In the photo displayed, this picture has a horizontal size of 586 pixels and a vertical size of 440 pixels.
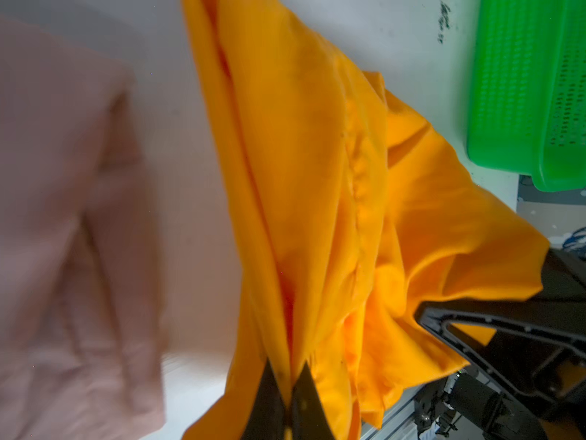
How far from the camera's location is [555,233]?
0.545 m

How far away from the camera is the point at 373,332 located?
17.4 cm

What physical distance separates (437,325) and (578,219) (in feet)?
1.985

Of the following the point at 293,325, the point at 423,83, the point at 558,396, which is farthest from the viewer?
the point at 423,83

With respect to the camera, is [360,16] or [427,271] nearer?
[427,271]

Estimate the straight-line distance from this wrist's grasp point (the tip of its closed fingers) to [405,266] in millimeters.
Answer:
101

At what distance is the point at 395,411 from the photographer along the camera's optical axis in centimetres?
40.4

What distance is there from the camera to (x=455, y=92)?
0.367 metres

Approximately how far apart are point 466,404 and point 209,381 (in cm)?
45.2

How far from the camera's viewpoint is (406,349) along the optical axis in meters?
0.169

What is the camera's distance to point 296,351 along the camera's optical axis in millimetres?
81

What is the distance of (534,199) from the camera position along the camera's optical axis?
0.561 metres

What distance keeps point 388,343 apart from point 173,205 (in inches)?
7.12

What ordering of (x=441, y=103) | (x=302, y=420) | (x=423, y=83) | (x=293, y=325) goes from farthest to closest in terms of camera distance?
1. (x=441, y=103)
2. (x=423, y=83)
3. (x=293, y=325)
4. (x=302, y=420)

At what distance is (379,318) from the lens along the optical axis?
168 millimetres

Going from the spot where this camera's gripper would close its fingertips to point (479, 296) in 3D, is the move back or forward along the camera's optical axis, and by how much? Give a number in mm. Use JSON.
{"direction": "forward", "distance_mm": 47}

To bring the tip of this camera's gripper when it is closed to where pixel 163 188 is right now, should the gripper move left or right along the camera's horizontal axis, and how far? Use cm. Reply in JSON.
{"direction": "left", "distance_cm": 9.4}

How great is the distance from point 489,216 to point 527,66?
293mm

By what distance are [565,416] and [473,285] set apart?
7.2 centimetres

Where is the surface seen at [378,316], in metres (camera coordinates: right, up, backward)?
(0.056, -0.060, -0.168)

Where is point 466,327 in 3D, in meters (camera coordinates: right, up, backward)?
(0.103, -0.060, -0.153)

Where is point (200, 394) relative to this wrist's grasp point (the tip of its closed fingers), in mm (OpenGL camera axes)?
(-81, -101, -132)

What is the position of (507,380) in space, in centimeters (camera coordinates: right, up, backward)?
(11.7, -8.2, -14.2)

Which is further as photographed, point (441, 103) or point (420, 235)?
point (441, 103)

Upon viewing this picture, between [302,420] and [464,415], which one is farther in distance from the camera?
[464,415]

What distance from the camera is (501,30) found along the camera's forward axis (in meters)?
0.340

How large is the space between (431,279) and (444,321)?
0.022 metres
